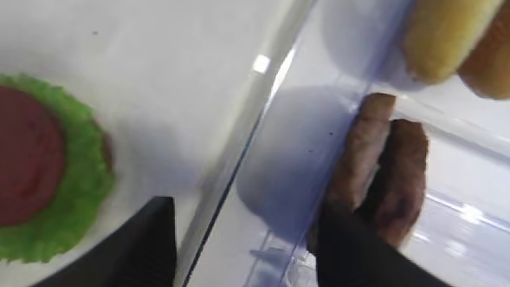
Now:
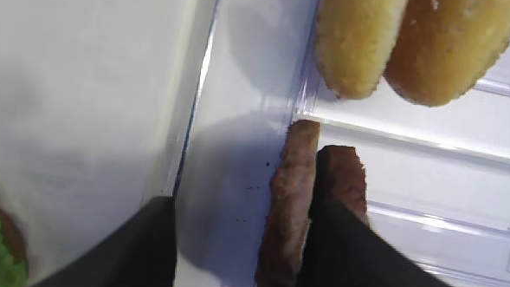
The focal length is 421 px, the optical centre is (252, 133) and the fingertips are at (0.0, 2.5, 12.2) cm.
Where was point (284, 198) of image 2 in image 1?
[360, 143]
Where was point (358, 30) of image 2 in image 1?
[454, 20]
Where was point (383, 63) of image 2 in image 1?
[468, 51]
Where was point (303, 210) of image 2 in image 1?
[374, 156]
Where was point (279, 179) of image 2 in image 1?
[358, 127]
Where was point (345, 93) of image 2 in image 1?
[424, 75]
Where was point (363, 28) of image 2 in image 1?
[459, 17]
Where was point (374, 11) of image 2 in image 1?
[472, 5]
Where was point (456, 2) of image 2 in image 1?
out of view
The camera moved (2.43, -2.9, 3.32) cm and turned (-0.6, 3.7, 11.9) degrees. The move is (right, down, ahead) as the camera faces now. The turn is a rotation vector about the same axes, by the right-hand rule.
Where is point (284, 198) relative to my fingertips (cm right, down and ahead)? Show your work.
In image 1: (360, 143)
Lens distortion: small
Without the rotation = (360, 143) rotated by (0.6, -3.7, -11.9) degrees = (331, 119)
Disparity in y = 119 − 198 = -79 px
Pixels from centre = 119 − 133 = -14 px
Depth = (focal length × move down − pixels from centre × move ahead) / disparity = (421 × (-2.9) − (-14) × 3.32) / (-79) = (-1220.9 − (-46.48)) / (-79) = -1174.42 / (-79) = 14.9 cm
Right of the camera = (x − centre x) × depth / focal length = (284 − 252) × 14.9 / 421 = 1.1 cm
Down from the camera = (y − centre y) × depth / focal length = (198 − 133) × 14.9 / 421 = 2.3 cm
Offset = (right, down, depth) − fingertips = (1.1, 2.3, 14.9) − (0.0, 2.5, 12.2) = (1.1, -0.2, 2.7) cm
Would closing now pinch that exact spot? no
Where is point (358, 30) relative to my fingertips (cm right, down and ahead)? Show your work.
In image 1: (454, 20)
Lens distortion: small
Without the rotation = (454, 20) rotated by (0.6, -3.7, -11.9) degrees = (395, -17)
Disparity in y = -17 − 30 = -47 px
Pixels from centre = -17 − 133 = -150 px
Depth = (focal length × move down − pixels from centre × move ahead) / disparity = (421 × (-2.9) − (-150) × 3.32) / (-47) = (-1220.9 − (-498)) / (-47) = -722.9 / (-47) = 15.4 cm
Right of the camera = (x − centre x) × depth / focal length = (358 − 252) × 15.4 / 421 = 3.9 cm
Down from the camera = (y − centre y) × depth / focal length = (30 − 133) × 15.4 / 421 = -3.8 cm
Offset = (right, down, depth) − fingertips = (3.9, -3.8, 15.4) − (0.0, 2.5, 12.2) = (3.9, -6.3, 3.2) cm
Would closing now pinch that exact spot? no
